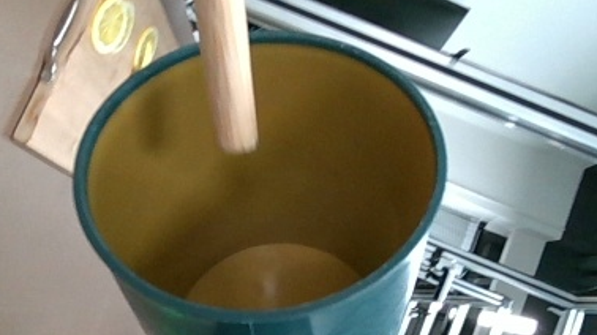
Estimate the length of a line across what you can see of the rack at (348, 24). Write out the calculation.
True size: about 4.7 cm
Edges: (518, 126), (533, 90)
Size in the image = sqrt((533 - 518)^2 + (126 - 90)^2) = 39 px
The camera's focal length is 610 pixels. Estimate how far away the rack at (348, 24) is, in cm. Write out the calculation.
Depth = focal length * true size / size in the image = 610 * 4.7 / 39 = 73.5 cm
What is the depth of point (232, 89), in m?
0.138
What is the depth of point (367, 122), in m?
0.166
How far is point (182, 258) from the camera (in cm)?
19.0
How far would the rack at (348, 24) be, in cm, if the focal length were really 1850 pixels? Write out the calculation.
Depth = focal length * true size / size in the image = 1850 * 4.7 / 39 = 222.9 cm
